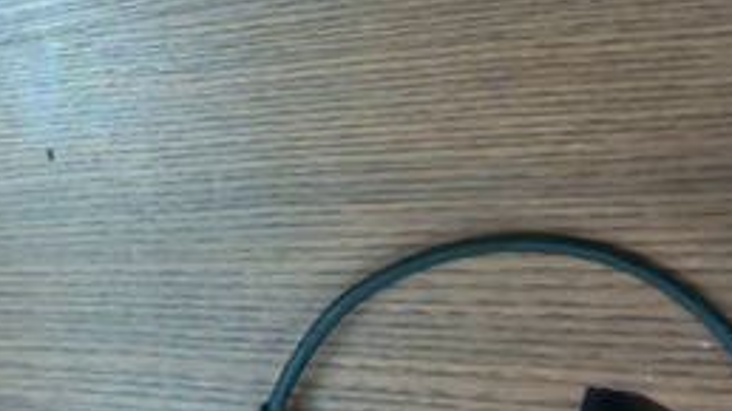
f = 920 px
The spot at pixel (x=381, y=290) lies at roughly 0.223 meters from the camera.
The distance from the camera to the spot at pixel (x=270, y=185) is 0.224 meters.
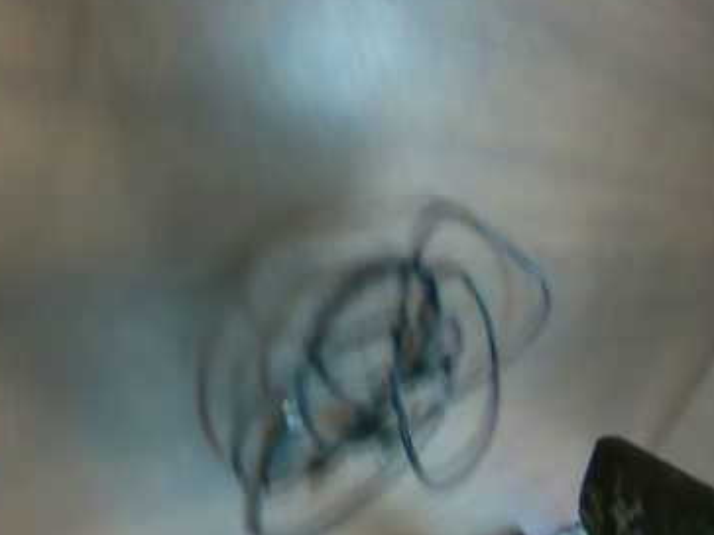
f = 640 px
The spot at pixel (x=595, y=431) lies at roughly 0.695 meters from the camera.
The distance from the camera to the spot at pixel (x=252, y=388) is 0.277 meters.
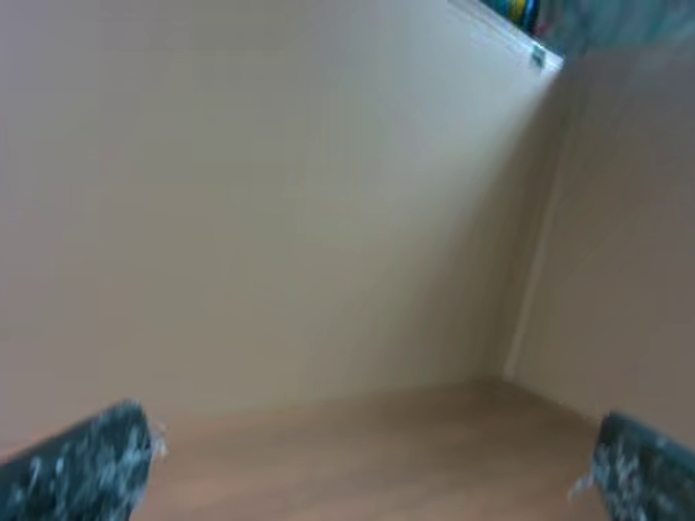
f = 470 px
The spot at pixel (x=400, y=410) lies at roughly 0.834 meters from the camera.
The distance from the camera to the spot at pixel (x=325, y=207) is 0.739 meters.
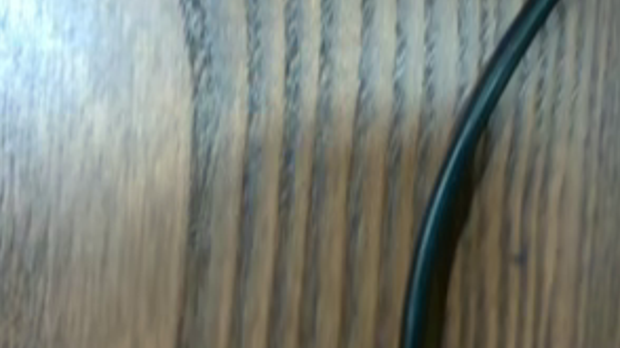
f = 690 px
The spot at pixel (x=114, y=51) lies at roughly 0.101 meters from the camera.
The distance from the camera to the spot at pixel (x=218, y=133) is 0.100 meters.
